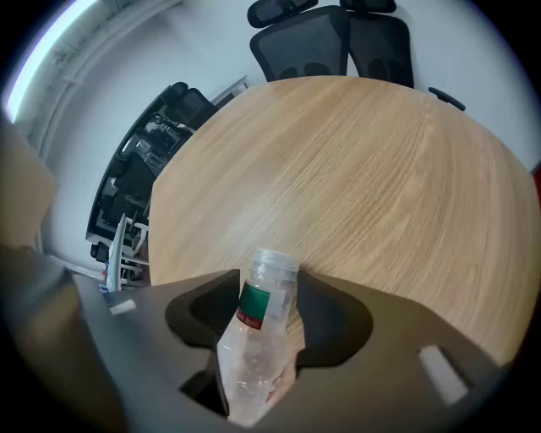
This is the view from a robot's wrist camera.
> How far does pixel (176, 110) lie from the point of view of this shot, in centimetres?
66.0
